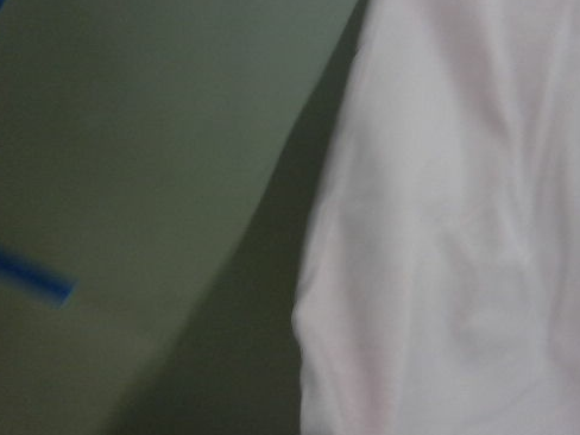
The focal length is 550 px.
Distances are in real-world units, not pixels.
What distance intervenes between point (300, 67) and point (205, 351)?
151 mm

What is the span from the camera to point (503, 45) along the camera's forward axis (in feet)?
0.932

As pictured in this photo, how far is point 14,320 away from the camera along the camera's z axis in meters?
0.269

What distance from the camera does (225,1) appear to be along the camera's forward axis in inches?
10.88

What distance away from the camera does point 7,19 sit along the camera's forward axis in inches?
10.54

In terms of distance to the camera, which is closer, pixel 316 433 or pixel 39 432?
pixel 316 433

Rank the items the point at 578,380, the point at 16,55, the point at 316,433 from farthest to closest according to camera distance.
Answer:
the point at 578,380 → the point at 16,55 → the point at 316,433

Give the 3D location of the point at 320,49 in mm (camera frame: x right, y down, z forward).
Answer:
(16, -86, 281)

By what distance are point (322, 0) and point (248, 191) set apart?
0.106m

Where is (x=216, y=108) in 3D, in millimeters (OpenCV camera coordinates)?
(-37, -55, 277)

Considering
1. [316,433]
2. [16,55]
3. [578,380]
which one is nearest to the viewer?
[316,433]

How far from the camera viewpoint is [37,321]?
0.887 ft

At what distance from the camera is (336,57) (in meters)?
0.281

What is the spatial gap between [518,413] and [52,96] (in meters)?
0.284

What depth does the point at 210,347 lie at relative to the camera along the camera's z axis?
0.913 feet

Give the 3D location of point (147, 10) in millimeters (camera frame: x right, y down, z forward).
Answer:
(-70, -103, 273)

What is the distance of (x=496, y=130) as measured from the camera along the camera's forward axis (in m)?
0.284

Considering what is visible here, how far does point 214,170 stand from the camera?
0.910 ft

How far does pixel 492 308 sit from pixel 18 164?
0.245 m

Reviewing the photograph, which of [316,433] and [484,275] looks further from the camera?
[484,275]

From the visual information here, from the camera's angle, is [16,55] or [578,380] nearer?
[16,55]

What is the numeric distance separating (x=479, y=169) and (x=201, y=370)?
17.4cm

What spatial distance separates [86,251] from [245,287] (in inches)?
3.11
